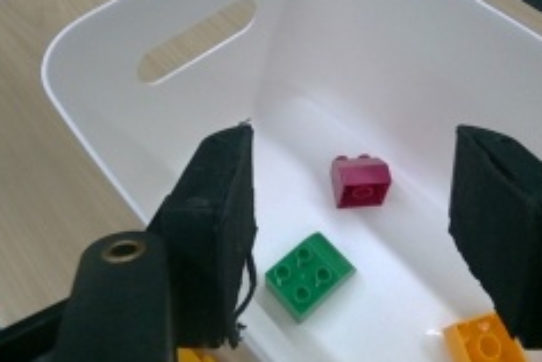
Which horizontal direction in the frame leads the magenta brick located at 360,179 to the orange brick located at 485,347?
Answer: right
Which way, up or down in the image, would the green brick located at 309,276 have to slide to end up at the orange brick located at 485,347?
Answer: down
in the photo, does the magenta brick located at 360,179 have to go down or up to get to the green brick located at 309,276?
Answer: down
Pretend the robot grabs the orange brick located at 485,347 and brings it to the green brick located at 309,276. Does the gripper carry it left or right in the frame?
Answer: left
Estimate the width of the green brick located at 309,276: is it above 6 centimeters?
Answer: No.
